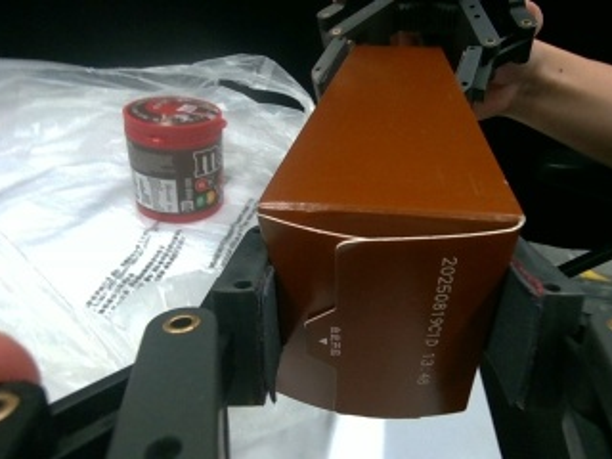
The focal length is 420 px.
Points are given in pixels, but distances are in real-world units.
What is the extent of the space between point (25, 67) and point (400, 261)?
0.993 ft

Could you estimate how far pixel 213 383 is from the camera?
57 mm

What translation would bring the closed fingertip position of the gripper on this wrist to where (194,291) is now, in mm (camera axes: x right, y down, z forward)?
(-70, 21, 85)

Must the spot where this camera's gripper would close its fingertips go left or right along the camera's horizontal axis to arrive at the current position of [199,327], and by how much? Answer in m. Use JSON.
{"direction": "left", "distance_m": 0.035}

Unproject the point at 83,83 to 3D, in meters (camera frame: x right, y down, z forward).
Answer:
(-0.162, -0.107, 0.315)

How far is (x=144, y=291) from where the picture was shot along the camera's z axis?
19.2 centimetres

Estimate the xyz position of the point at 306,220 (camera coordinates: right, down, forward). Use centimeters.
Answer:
(0.0, -0.2, 7.6)

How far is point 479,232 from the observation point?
72mm

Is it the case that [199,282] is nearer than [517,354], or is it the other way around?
[517,354]

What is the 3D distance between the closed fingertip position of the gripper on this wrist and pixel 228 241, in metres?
0.194

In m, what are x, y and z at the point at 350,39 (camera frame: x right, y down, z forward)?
(0.025, -0.106, 0.229)

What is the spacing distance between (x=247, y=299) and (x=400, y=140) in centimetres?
5.6

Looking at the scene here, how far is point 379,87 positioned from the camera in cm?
16.8

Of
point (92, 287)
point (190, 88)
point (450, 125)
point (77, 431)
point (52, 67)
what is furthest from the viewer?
point (190, 88)

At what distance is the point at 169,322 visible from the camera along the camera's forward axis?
71 mm

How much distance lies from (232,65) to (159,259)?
0.187 metres

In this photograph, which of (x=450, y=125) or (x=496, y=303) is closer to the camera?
(x=496, y=303)

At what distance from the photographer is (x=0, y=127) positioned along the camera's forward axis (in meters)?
0.271

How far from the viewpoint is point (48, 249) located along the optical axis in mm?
268

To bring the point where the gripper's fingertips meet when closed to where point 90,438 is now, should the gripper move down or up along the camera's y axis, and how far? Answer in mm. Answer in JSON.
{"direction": "down", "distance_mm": 23}

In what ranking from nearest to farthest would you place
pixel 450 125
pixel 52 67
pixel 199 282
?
pixel 450 125 < pixel 199 282 < pixel 52 67

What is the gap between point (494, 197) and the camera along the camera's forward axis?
0.077 m

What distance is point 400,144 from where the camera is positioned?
0.323ft

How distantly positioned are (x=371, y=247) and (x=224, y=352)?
0.102ft

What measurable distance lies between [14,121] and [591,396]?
1.102ft

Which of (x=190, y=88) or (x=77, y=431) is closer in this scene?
(x=77, y=431)

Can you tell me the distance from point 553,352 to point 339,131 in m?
0.074
